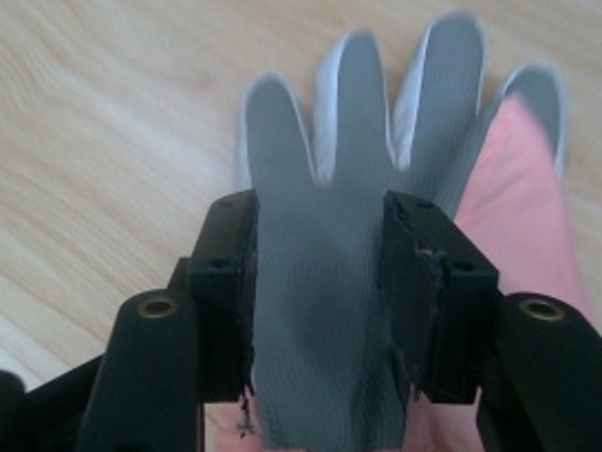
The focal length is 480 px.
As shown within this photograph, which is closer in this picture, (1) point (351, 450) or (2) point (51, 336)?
(1) point (351, 450)

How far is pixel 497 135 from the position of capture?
0.166 metres

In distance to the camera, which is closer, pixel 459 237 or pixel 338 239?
pixel 459 237

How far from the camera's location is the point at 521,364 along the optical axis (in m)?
0.063

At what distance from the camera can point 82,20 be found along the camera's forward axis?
0.199 m

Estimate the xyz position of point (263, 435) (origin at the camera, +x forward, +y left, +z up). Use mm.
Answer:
(97, 8, -42)

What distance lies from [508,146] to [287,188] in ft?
0.261

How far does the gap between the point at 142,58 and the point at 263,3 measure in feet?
0.198

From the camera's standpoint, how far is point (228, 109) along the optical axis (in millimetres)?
190

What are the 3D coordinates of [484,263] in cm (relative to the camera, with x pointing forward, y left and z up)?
(7.6, -2.8, -0.6)

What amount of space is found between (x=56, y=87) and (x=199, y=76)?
5.8 cm

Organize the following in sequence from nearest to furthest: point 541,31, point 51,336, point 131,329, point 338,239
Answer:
point 131,329 → point 338,239 → point 51,336 → point 541,31

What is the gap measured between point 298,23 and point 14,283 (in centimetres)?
15.5

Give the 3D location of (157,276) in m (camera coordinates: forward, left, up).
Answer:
(0.163, 0.049, -0.017)

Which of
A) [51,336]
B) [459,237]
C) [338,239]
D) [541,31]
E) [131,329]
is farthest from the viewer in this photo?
[541,31]

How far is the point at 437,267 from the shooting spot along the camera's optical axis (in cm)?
7.7

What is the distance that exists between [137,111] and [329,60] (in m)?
0.078

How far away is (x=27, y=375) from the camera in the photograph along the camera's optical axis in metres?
0.148

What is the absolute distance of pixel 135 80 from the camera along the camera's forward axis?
0.191m

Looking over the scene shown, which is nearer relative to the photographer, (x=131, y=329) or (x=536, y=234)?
(x=131, y=329)

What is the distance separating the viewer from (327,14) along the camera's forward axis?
0.698ft

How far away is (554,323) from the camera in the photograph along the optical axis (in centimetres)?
6.8

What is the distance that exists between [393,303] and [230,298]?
37 millimetres
